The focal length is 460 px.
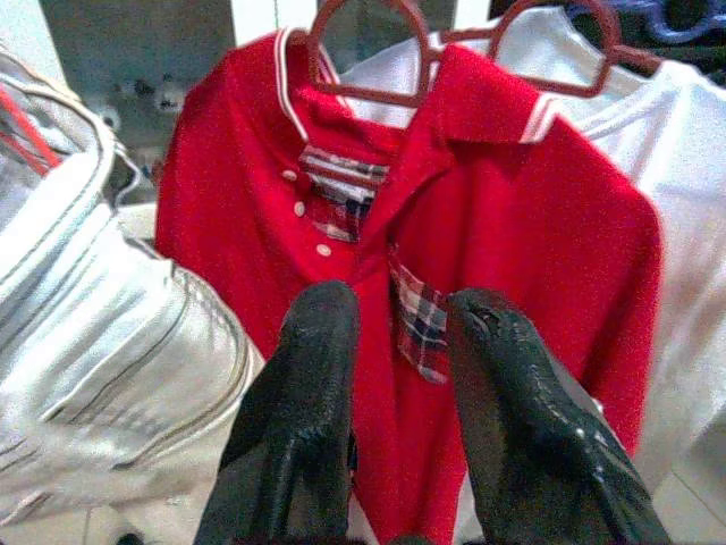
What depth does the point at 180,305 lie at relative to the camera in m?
0.172

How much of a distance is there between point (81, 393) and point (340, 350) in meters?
0.133

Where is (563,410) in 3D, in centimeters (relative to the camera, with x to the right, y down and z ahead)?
(2.6, 1.9, 6.1)

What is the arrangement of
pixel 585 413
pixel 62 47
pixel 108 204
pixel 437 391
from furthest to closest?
pixel 62 47
pixel 437 391
pixel 108 204
pixel 585 413

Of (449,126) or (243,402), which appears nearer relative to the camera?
(243,402)

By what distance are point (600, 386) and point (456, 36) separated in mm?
257

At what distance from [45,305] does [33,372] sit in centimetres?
2.5

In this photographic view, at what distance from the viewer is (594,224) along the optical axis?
0.257 m

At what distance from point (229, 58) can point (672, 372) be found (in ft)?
1.387

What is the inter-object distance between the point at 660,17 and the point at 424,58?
0.676 feet

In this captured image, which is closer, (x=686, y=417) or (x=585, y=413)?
(x=585, y=413)

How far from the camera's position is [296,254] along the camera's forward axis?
1.143 feet

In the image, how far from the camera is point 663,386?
0.386m

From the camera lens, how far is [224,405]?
20.2 cm

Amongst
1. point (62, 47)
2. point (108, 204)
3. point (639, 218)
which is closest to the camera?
point (108, 204)

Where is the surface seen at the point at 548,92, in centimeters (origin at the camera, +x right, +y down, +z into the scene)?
(12.9, -12.6, 32.6)

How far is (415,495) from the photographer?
1.407ft

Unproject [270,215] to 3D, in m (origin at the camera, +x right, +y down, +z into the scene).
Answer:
(-0.071, -0.041, 0.346)

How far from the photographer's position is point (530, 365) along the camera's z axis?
0.223 feet

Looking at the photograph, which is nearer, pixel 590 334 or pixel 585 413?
pixel 585 413

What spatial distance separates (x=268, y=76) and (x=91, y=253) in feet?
0.672

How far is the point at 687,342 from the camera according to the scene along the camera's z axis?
0.360 m

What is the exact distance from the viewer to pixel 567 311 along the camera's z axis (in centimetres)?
28.1
